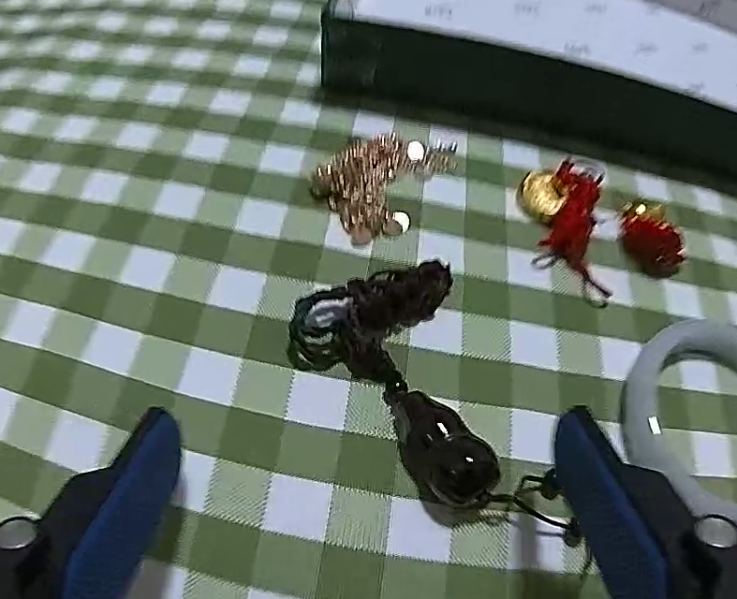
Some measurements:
**Question:** From the camera's point of view, how much farther is the spot at <664, 124> than the spot at <257, 359>? (Unit: centimetres) Tell me briefly.
**Answer:** Something like 5.8cm.

**Question:** From the camera's point of view, how much farther is the spot at <215, 361> than the spot at <641, 523>? (Unit: centimetres) Tell me briefly.
**Answer:** Something like 7.2cm.

**Question:** From the camera's point of view, how much farther is the spot at <459, 374> than the spot at <711, 566>? (Unit: centimetres) Tell me briefly.
**Answer:** Something like 8.9cm.

